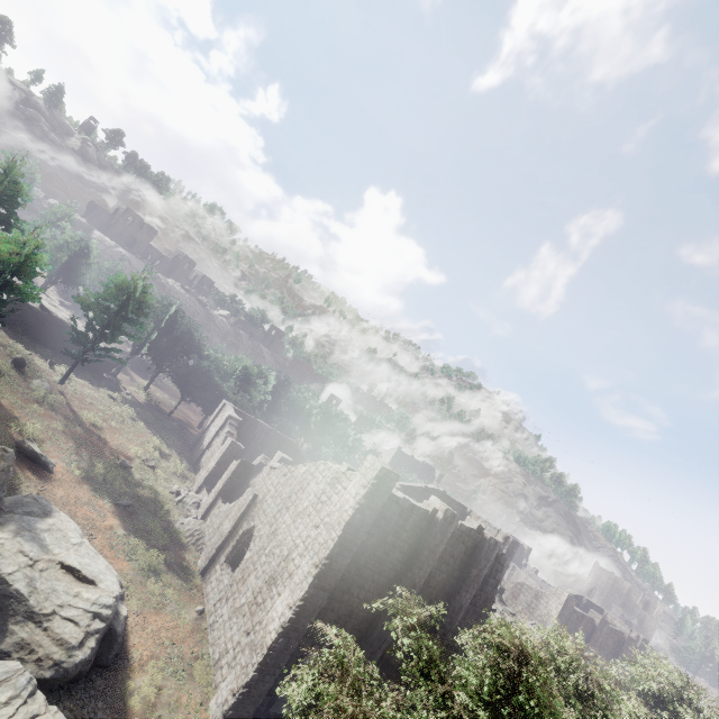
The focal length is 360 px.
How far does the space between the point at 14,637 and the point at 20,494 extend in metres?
8.95

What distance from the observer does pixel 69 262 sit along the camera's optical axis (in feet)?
154

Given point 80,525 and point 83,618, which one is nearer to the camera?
point 83,618

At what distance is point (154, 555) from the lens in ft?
69.7

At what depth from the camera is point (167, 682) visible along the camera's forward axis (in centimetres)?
1528

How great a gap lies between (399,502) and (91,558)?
13648 mm

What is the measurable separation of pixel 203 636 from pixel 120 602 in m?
5.48

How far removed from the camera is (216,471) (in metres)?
32.2

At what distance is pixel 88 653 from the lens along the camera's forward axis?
12.2 m

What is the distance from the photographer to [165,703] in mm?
14398

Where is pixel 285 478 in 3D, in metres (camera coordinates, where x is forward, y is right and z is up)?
(22.53, -4.61, -7.43)

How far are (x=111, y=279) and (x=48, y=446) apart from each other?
13.7m

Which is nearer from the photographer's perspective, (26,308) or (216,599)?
(216,599)

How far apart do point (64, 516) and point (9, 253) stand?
49.1 ft

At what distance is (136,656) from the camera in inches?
594

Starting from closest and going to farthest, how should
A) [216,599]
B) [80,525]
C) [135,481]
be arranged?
[80,525]
[216,599]
[135,481]

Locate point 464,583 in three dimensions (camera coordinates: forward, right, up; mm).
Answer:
(20062, 5862, -12508)

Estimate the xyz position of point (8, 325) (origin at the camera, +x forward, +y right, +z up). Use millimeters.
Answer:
(31688, -30945, 3020)

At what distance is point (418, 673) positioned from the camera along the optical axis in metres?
9.02

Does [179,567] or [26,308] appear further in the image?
[26,308]

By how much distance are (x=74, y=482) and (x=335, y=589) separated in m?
17.2

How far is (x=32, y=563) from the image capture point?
13.3 metres

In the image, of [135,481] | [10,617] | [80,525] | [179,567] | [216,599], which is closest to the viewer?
[10,617]
